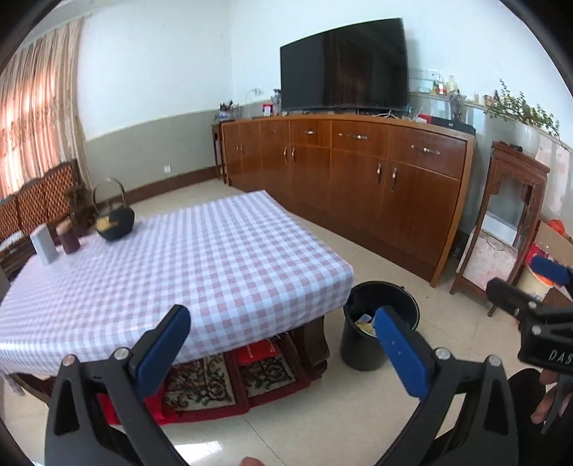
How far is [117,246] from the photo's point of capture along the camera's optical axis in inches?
20.46

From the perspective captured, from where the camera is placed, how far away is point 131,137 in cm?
195.3

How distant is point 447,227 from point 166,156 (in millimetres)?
2891

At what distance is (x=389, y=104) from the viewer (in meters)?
0.995

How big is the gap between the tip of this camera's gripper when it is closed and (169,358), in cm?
7.2

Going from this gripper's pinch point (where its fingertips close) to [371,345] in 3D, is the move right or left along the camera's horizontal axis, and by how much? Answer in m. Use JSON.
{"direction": "right", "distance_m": 0.249}

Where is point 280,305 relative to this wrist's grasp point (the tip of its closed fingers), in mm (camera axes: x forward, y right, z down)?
(224, 1, 66)

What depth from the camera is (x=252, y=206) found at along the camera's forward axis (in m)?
0.685

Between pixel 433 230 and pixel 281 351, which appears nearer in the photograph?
pixel 281 351

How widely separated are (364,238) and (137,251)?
116.1 cm

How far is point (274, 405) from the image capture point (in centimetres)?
54.4

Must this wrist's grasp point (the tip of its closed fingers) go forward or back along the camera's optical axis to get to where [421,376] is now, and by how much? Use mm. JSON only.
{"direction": "back", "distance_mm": 73}

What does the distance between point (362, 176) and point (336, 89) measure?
2.437ft

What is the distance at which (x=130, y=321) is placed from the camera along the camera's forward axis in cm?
29.6

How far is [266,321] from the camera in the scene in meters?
0.354

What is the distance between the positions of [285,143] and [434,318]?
4.736 feet

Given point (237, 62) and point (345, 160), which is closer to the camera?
point (345, 160)

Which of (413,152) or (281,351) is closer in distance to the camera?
(281,351)

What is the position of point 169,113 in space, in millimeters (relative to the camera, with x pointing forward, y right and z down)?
(2109, -1371, -1630)

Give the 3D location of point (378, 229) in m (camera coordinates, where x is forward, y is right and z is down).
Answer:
(1.132, 0.549, -0.083)

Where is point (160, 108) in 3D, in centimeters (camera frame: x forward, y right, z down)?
(201.2, -146.4, -166.3)

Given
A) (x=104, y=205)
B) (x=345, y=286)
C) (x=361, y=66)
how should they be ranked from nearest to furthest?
(x=345, y=286)
(x=361, y=66)
(x=104, y=205)

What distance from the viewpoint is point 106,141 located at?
5.796 ft

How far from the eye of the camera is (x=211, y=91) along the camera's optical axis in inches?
89.63

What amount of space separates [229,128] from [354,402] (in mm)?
2431

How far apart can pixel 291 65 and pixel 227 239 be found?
1787 millimetres

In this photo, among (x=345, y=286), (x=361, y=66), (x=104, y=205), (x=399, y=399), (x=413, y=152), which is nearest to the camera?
(x=345, y=286)
